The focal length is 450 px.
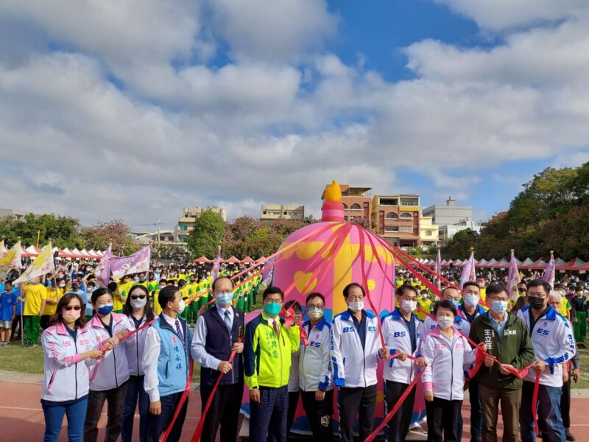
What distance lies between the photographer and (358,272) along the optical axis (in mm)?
5680

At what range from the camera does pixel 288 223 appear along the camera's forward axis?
52.9 metres

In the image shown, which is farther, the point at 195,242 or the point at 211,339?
the point at 195,242

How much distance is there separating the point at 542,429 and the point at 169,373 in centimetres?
416

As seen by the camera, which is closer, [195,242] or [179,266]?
[179,266]

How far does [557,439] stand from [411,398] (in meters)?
1.52

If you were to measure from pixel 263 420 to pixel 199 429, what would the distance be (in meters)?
0.70

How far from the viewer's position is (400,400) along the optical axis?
441cm

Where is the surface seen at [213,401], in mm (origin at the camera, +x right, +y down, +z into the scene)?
(-761, 1698, 4211)

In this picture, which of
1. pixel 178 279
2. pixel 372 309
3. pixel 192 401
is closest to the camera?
pixel 372 309

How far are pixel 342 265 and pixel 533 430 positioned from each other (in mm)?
2694

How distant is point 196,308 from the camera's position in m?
14.7

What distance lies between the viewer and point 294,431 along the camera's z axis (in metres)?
5.11

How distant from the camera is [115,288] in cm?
937

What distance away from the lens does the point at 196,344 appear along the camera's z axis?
4.18 meters

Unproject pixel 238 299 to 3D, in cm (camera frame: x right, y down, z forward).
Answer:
(-190, 265, 1509)

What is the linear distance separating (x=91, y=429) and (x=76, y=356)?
1.08 m

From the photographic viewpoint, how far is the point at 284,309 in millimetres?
4844

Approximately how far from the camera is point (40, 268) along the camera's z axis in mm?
10125

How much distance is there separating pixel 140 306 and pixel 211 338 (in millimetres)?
980

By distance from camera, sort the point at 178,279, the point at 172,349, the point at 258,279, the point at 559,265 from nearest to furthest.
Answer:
the point at 172,349, the point at 178,279, the point at 258,279, the point at 559,265

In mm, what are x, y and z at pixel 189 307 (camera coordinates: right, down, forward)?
(-3366, 2776, 14320)

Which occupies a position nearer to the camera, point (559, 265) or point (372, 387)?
point (372, 387)
